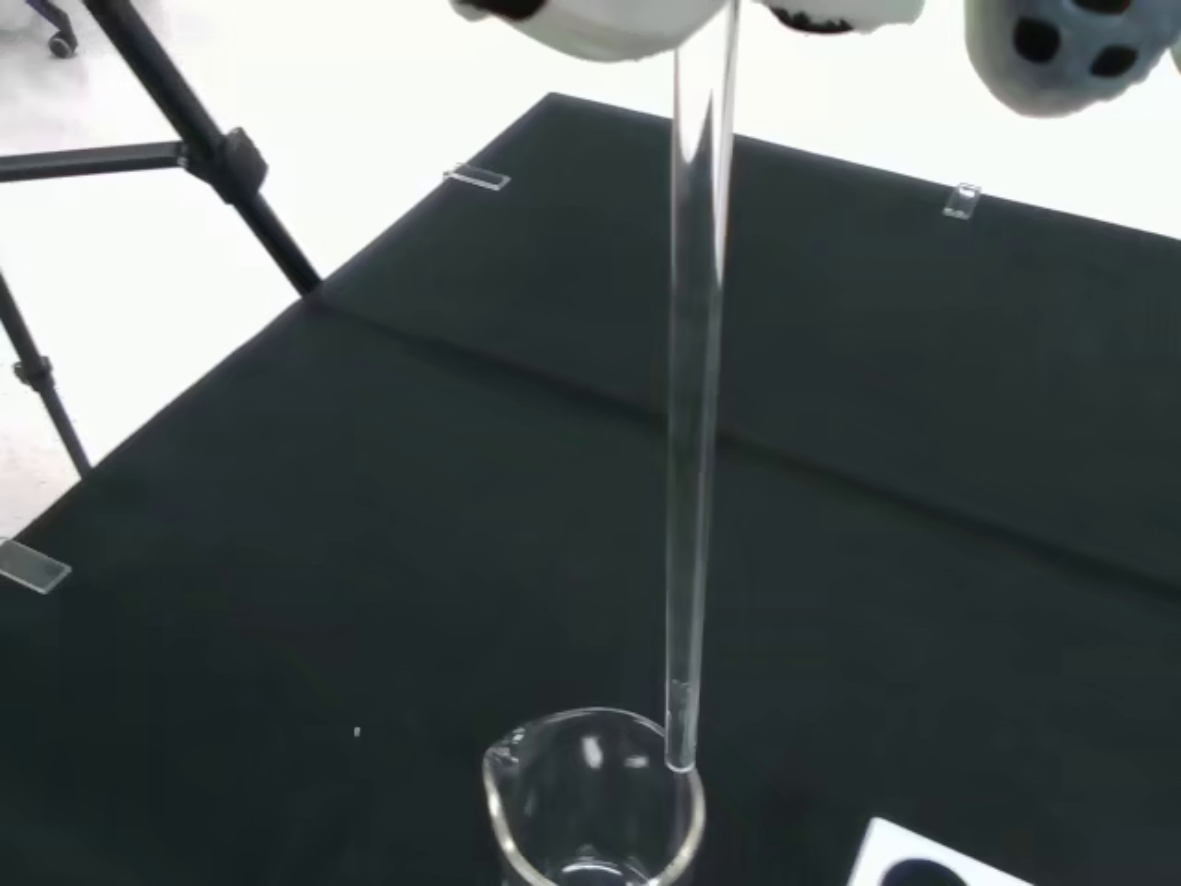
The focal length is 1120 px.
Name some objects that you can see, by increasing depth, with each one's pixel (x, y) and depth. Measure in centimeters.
1. clear glass beaker: [576, 798], 40.1 cm
2. clear plastic clip: [19, 563], 55.3 cm
3. black tripod: [229, 163], 68.1 cm
4. clear plastic clip: [964, 198], 81.8 cm
5. clear plastic clip: [493, 181], 82.9 cm

